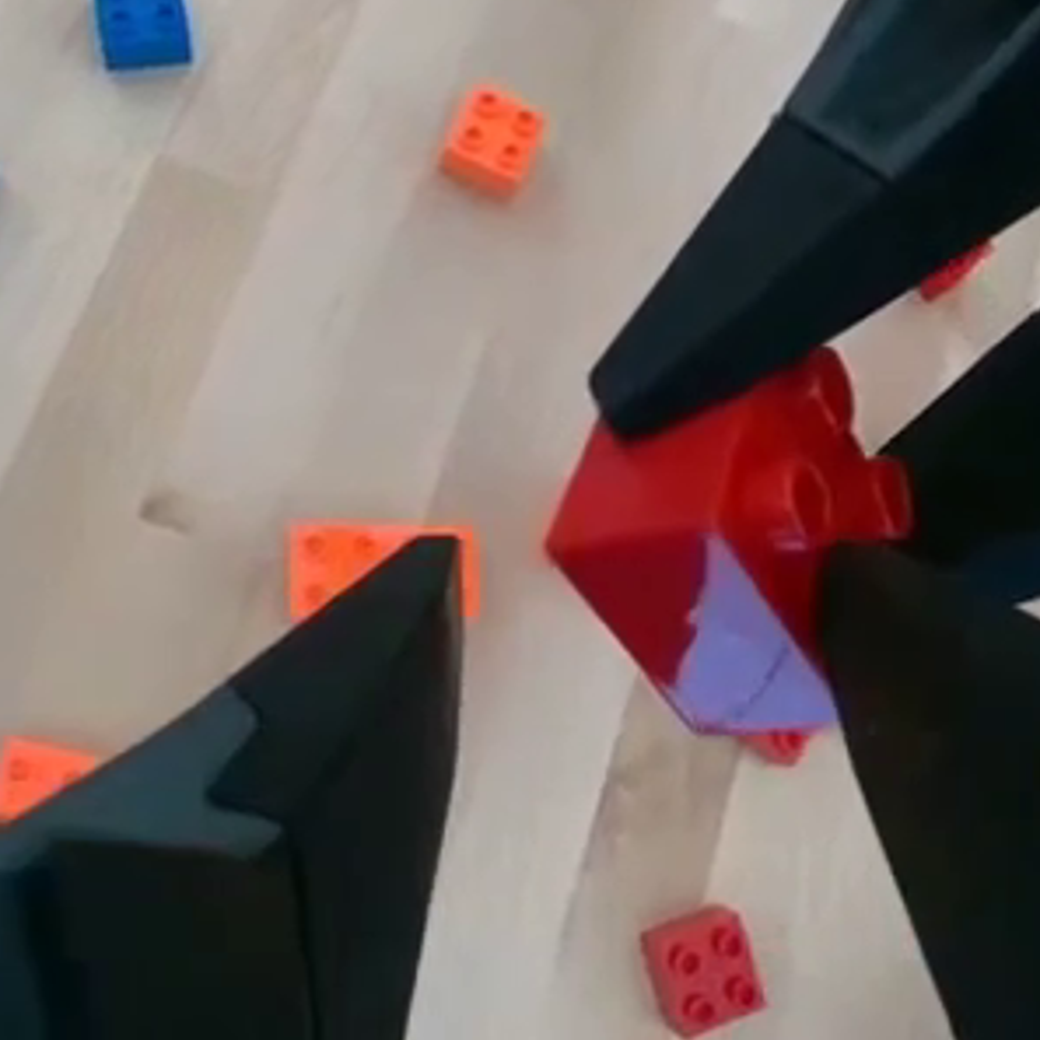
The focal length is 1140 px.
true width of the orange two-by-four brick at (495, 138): 3.4 cm
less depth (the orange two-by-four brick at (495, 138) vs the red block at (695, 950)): The red block
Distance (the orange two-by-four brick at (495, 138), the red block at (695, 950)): 30.8 cm
